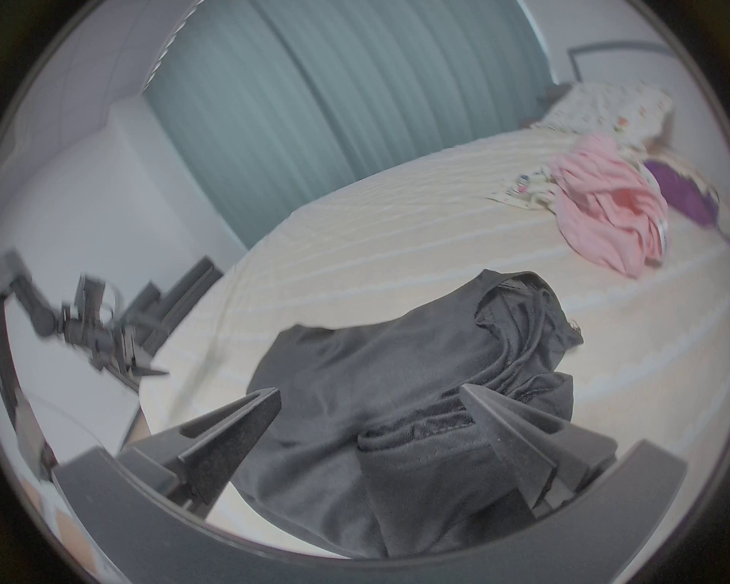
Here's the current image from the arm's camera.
How much distance separates the camera from the surface at (353, 291)?
=> 0.29 m
camera to the surface at (233, 222) longer than camera to the surface at (512, 138)? True or false?
=> true
Depth order question: does the surface at (190, 249) come after the surface at (329, 169) going away from the camera? True or false?
=> true
is the surface at (473, 221) nearer to camera compared to the surface at (188, 290)
True or false?
=> true
From the surface at (512, 138), how far is the surface at (233, 222)?
=> 2.58 m
From the surface at (329, 169), how far is the surface at (190, 249)?
=> 1.67 m
